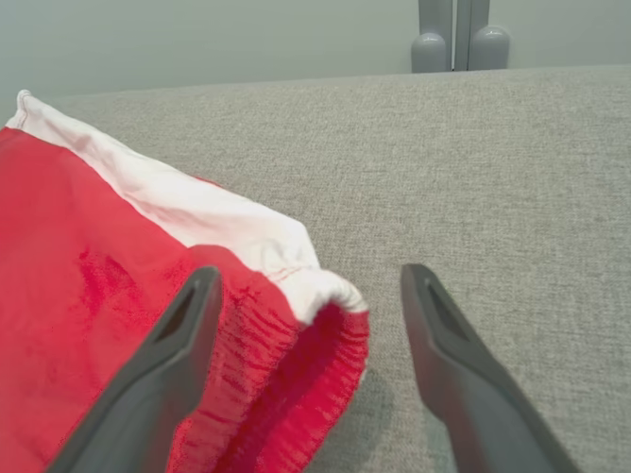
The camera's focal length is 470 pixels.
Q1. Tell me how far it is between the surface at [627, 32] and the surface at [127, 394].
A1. ~59.6 cm

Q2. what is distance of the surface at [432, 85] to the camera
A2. Around 27.5 cm.

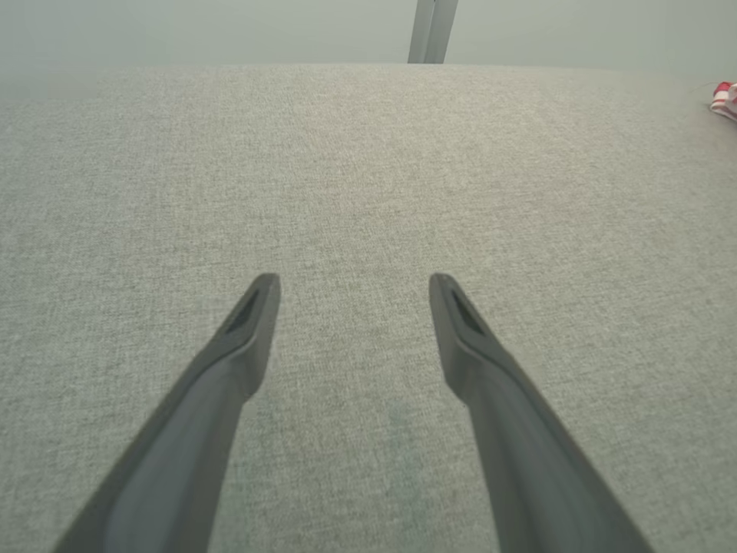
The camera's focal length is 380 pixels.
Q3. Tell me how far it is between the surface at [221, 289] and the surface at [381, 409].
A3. ~8.3 cm

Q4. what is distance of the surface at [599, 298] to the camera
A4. Around 18.4 cm.

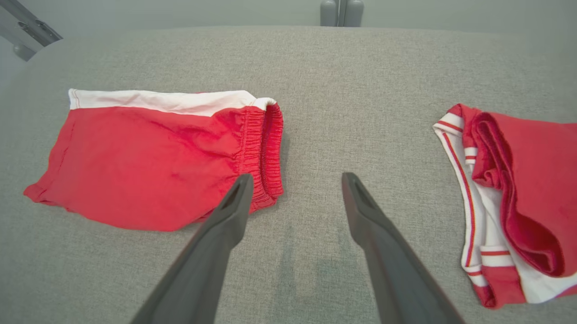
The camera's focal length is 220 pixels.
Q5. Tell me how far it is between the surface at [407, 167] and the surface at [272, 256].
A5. ~16.2 cm

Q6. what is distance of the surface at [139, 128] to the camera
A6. Around 26.3 cm.

